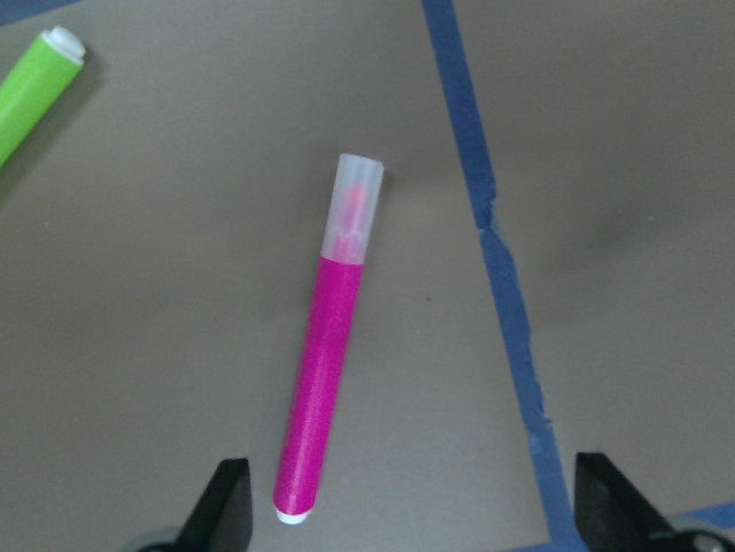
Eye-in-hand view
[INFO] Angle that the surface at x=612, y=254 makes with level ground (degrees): 0
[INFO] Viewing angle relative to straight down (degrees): 8
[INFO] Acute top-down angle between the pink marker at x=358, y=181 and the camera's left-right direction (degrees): 78
